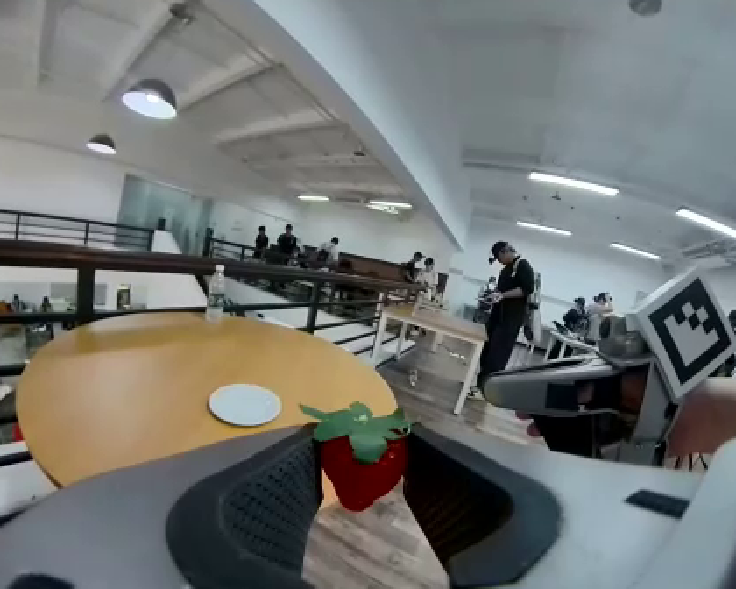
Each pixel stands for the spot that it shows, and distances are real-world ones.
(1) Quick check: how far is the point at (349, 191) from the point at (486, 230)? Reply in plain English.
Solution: 3.56 m or so.
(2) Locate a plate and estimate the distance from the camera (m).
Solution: (244, 405), 0.50 m
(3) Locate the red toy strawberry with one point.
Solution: (365, 461)
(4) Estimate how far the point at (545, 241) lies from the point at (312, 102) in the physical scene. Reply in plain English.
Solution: About 5.86 m apart.
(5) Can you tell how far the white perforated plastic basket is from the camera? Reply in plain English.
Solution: I'd need a view that shows the white perforated plastic basket, and this one doesn't.
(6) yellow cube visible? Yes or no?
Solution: no
